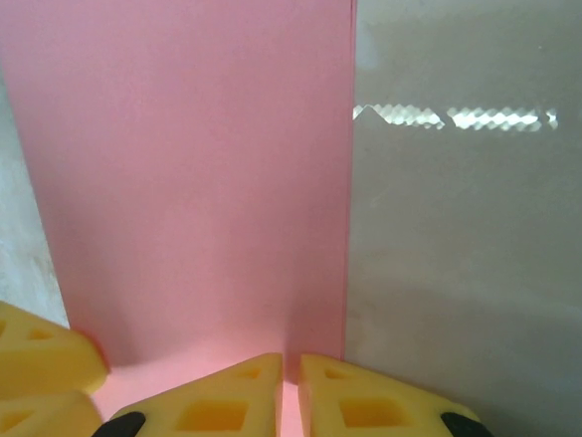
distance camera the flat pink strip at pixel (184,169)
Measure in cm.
9.5 cm.
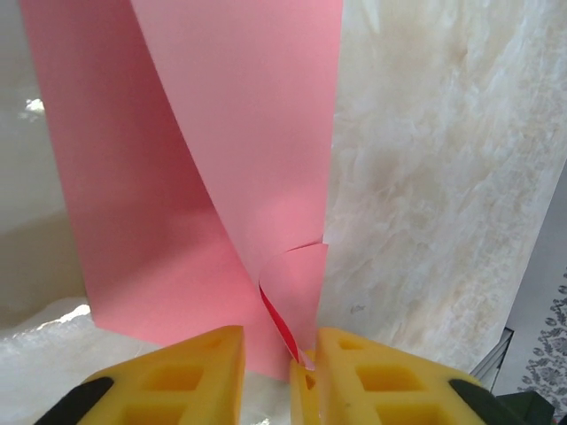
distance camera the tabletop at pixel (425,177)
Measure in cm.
20.7 cm.
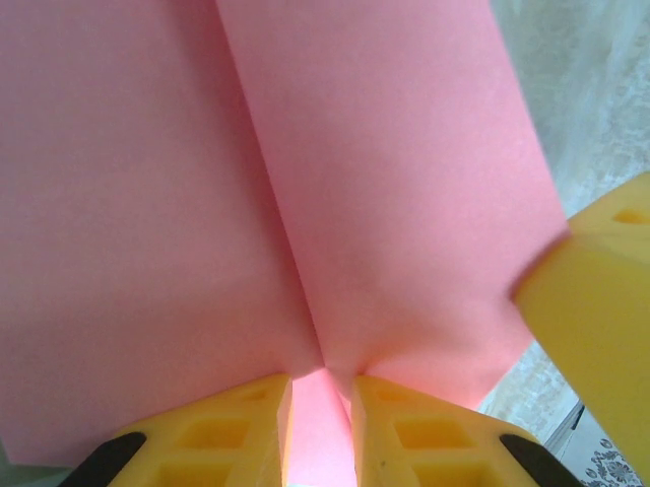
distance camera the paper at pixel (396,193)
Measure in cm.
6.8 cm.
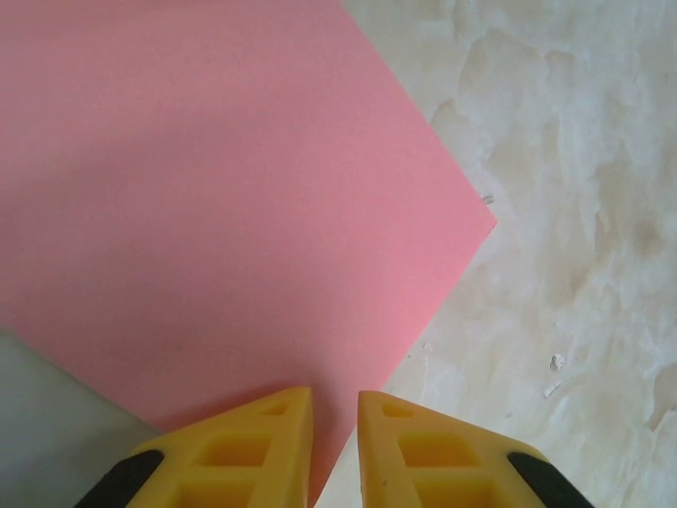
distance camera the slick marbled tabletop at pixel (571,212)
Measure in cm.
15.4 cm.
